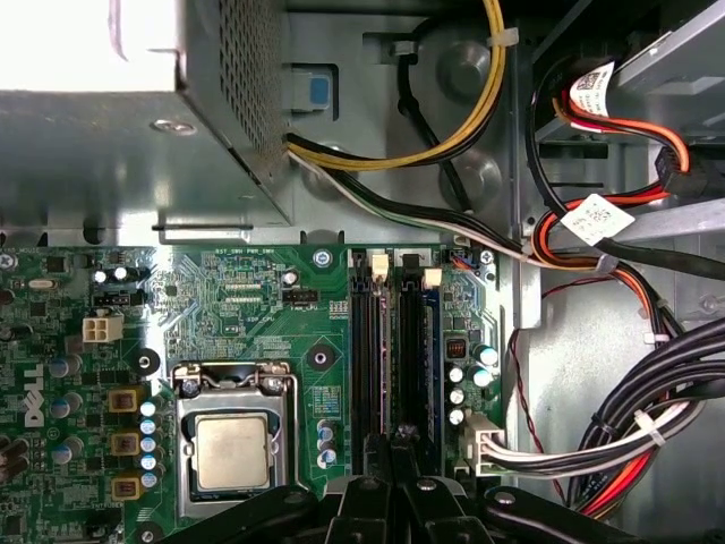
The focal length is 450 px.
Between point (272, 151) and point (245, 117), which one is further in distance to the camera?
point (272, 151)

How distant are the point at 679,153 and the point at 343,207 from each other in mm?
126

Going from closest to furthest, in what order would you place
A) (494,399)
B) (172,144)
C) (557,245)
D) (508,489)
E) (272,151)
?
(172,144), (508,489), (272,151), (557,245), (494,399)

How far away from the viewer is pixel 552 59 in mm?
190

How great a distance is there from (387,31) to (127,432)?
211 mm

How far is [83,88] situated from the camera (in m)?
0.054

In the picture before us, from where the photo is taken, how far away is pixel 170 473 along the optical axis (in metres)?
0.191

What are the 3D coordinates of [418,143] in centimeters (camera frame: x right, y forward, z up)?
(2.7, 20.9, 6.3)

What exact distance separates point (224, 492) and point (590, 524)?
5.94 inches

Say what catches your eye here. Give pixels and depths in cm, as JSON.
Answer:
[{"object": "processor", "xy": [232, 450], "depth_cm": 18.8}]

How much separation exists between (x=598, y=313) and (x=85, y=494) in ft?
0.816

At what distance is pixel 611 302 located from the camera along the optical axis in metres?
0.221

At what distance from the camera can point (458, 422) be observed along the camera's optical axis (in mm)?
189

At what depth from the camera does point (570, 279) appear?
21.7 centimetres

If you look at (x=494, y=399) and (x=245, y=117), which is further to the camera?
(x=494, y=399)

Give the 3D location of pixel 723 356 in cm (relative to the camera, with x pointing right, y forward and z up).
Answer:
(12.6, 15.5, -2.7)

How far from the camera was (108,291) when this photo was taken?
0.619 feet

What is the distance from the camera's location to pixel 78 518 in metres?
0.189
